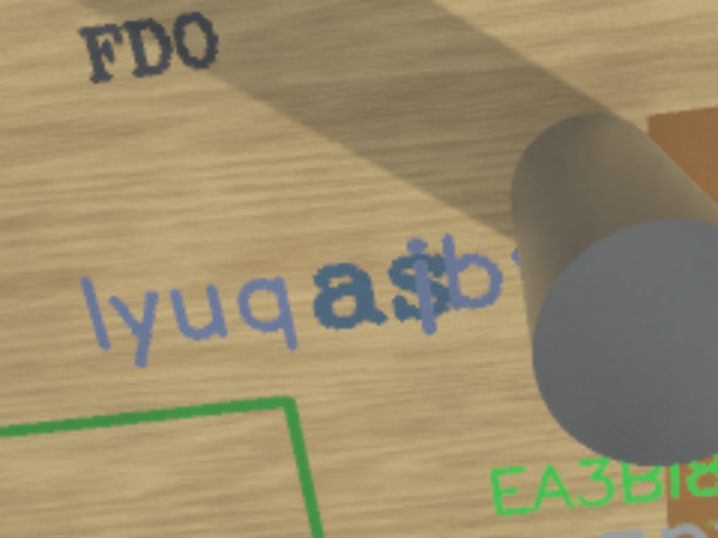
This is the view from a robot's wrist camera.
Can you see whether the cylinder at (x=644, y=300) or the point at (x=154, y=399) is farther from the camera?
The point at (x=154, y=399).
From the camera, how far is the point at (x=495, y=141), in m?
0.198 metres.
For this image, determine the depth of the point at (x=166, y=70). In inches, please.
8.0 inches.
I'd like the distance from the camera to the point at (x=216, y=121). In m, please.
0.204 metres.
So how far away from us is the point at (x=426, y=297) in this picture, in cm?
21.0 centimetres.
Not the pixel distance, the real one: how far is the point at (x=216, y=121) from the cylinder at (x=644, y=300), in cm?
11.7 centimetres.
